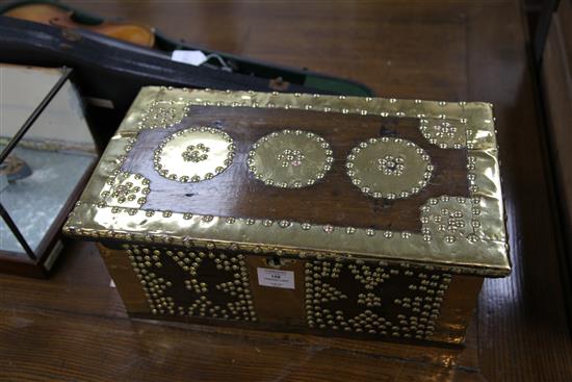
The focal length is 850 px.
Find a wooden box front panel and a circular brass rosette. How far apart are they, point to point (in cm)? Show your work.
Wooden box front panel: at (300, 304), depth ≈ 107.6 cm
Circular brass rosette: at (290, 158), depth ≈ 107.8 cm
Difference in the image plane ≈ 18.6 cm
Depth difference = 107.8 - 107.6 = 0.2 cm
Straight-line distance = sqrt(difference in the image plane^2 + depth difference^2) = sqrt(18.6^2 + 0.2^2) = 18.6 cm
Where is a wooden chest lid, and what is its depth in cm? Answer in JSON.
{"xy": [305, 178], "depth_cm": 105.1}
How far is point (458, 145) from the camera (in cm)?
107.3
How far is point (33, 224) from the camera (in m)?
1.245
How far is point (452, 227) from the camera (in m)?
0.985
